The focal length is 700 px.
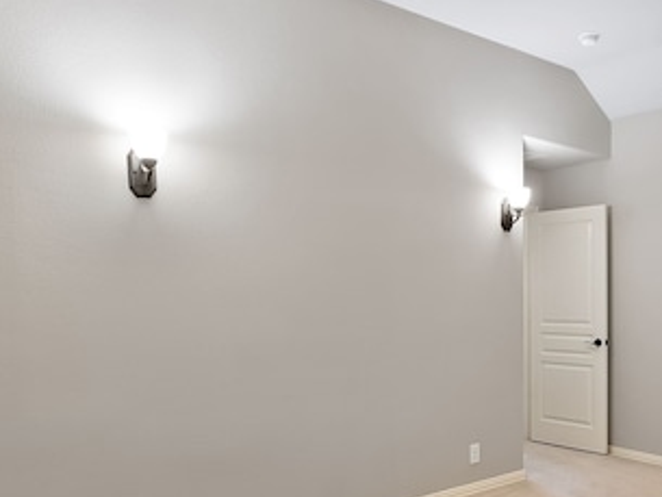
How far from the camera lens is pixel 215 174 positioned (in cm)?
367

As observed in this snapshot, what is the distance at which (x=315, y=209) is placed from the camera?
395 cm

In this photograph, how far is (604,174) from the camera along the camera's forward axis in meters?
5.49

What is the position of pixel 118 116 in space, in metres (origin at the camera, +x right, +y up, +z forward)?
(-0.93, 0.59, 3.46)

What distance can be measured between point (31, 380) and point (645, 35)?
4.02 metres

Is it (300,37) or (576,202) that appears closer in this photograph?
(300,37)

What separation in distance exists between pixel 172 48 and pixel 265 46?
1.64 feet

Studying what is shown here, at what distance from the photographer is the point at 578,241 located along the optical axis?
5.56m

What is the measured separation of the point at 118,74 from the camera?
3470 mm

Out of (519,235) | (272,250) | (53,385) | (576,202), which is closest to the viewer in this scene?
(53,385)

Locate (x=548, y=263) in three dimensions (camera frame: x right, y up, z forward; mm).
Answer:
(1886, -127, 5817)

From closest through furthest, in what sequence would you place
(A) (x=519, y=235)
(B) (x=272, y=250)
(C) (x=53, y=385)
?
(C) (x=53, y=385), (B) (x=272, y=250), (A) (x=519, y=235)

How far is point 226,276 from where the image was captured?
12.0 feet

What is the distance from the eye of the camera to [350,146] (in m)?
4.10

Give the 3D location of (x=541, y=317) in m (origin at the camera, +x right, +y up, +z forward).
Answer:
(1.85, -0.61, 5.87)

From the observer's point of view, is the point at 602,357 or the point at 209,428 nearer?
the point at 209,428

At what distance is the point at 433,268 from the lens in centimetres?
436

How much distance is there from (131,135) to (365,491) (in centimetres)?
226

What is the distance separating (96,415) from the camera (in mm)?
3307

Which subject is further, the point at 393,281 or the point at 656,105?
the point at 656,105

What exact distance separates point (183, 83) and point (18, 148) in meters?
0.80

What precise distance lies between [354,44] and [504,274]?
180 centimetres

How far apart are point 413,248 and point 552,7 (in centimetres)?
168
